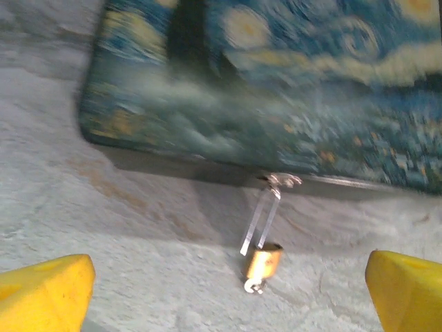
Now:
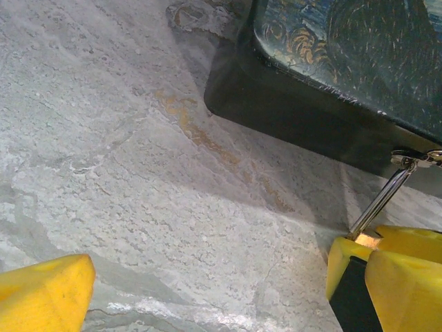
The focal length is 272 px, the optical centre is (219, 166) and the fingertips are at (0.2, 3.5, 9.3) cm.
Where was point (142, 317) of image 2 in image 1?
out of view
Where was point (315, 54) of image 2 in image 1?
[135, 126]
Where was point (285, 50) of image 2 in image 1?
[107, 130]
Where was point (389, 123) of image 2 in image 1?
[209, 162]
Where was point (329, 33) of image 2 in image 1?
[146, 108]
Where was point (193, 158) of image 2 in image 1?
[106, 208]
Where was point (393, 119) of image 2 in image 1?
[209, 159]
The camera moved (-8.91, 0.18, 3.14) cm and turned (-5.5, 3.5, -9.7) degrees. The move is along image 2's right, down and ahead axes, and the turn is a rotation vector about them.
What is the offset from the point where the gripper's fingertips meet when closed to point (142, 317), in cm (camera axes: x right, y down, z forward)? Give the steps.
Match in image 1: out of view, so can't triangulate
Estimated depth ≈ 16.3 cm
Right of the camera = (x − centre x) × depth / focal length = (142 − 219) × 16.3 / 272 = -4.6 cm
Down from the camera = (y − centre y) × depth / focal length = (317 − 166) × 16.3 / 272 = 9.0 cm
Offset = (right, down, depth) − fingertips = (-4.6, 9.0, 16.3) − (0.2, 3.5, 9.3) = (-4.8, 5.5, 7.0) cm
Would closing now pinch that exact spot? no
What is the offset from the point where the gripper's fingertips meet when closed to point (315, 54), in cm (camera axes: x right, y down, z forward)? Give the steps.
Match in image 1: (135, 126)
Lens distortion: small
Corrected for the turn = (135, 126) rotated by (5.5, -3.5, 9.7) degrees = (125, 82)
Disparity in x = 125 − 315 = -190 px
Pixels from centre = 125 − 219 = -94 px
Depth = (focal length × move right − pixels from centre × move ahead) / disparity = (272 × (-8.91) − (-94) × 3.14) / (-190) = (-2423.52 − (-295.16)) / (-190) = -2128.36 / (-190) = 11.2 cm
Right of the camera = (x − centre x) × depth / focal length = (315 − 219) × 11.2 / 272 = 4.0 cm
Down from the camera = (y − centre y) × depth / focal length = (54 − 166) × 11.2 / 272 = -4.6 cm
Offset = (right, down, depth) − fingertips = (4.0, -4.6, 11.2) − (0.2, 3.5, 9.3) = (3.8, -8.1, 1.9) cm
Would closing now pinch that exact spot? no
